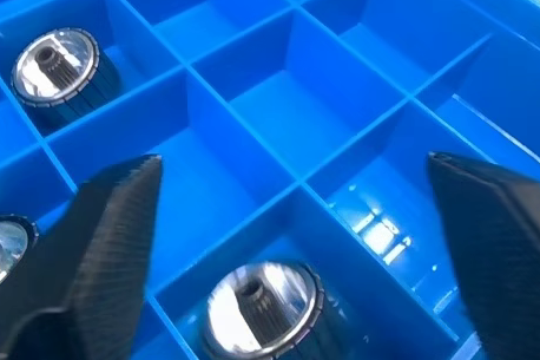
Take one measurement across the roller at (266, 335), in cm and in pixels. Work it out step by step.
True size ≈ 4.0 cm
Opposite edges: (201, 335), (346, 335)
Size in pixels = 346 - 201 = 145 px
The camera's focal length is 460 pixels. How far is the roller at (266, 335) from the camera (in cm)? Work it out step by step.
Distance from the camera = focal length * true size / size in pixels = 460 * 4.0 / 145 = 12.7 cm
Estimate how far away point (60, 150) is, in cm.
14.0
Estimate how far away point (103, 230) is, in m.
0.070
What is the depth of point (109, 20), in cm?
19.0
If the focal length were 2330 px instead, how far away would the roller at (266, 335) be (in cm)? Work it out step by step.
Distance from the camera = focal length * true size / size in pixels = 2330 * 4.0 / 145 = 64.3 cm
